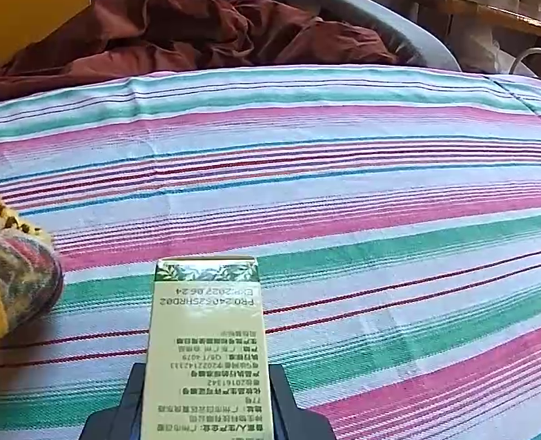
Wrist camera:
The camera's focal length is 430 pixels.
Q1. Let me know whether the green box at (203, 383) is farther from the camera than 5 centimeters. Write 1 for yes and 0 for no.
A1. 1

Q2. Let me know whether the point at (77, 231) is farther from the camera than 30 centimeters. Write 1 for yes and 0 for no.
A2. 0

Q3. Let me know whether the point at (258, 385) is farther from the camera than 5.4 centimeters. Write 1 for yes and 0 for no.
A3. 1

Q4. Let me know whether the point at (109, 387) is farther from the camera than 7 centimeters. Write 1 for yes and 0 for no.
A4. 1

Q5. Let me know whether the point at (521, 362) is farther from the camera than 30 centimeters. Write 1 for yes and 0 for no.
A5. 0

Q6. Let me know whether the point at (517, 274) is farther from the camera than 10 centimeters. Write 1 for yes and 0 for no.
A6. 1

